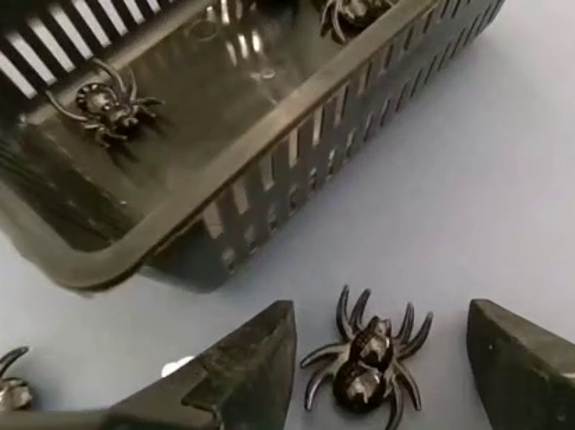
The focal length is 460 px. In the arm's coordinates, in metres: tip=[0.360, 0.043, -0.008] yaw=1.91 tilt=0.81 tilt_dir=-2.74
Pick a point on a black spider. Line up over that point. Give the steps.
Black spider: pixel (363, 364)
Going straight down, the gripper lands at: (384, 325)
Offset right in the image ≈ -0.005 m
Offset up in the image ≈ -0.010 m
Image right, in the arm's axes = (cos(yaw), sin(yaw)) = (cos(1.91), sin(1.91)) = (-0.333, 0.943)
Image up, in the arm's axes = (-sin(yaw), cos(yaw)) = (-0.943, -0.333)
Move = offset right × image right + offset up × image up = -0.005 × (-0.333, 0.943) + (-0.010) × (-0.943, -0.333) = (0.011, -0.001) m
Target = tip + move = (0.360, 0.043) + (0.011, -0.001) = (0.371, 0.042) m
Length of the move = √(0.011² + (-0.001)²) = 0.011 m
Lined up already (within 0.02 m)? 0.011 < 0.02, so yes
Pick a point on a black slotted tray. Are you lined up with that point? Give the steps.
Black slotted tray: pixel (164, 165)
Going straight down, the gripper lands at: (384, 325)
Offset right in the image ≈ -0.061 m
Offset up in the image ≈ 0.048 m
Image right, in the arm's axes = (cos(yaw), sin(yaw)) = (cos(1.91), sin(1.91)) = (-0.333, 0.943)
Image up, in the arm's axes = (-sin(yaw), cos(yaw)) = (-0.943, -0.333)
Move = offset right × image right + offset up × image up = -0.061 × (-0.333, 0.943) + 0.048 × (-0.943, -0.333) = (-0.025, -0.074) m
Target = tip + move = (0.360, 0.043) + (-0.025, -0.074) = (0.335, -0.031) m
Length of the move = √((-0.025)² + (-0.074)²) = 0.078 m
Lined up (within 0.02 m)? 0.078 ≥ 0.02, so no
